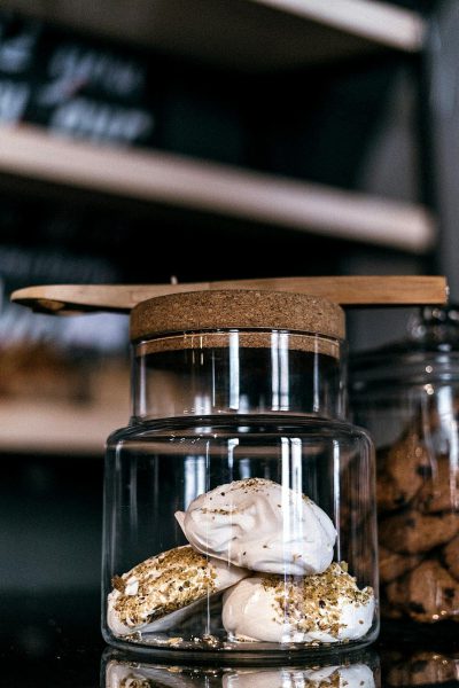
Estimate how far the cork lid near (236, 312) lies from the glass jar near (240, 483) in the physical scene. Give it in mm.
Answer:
96 mm
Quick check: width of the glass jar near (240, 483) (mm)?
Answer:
149 mm
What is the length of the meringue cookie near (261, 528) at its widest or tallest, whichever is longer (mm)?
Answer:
86 mm
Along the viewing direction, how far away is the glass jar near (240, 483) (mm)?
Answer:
779 mm
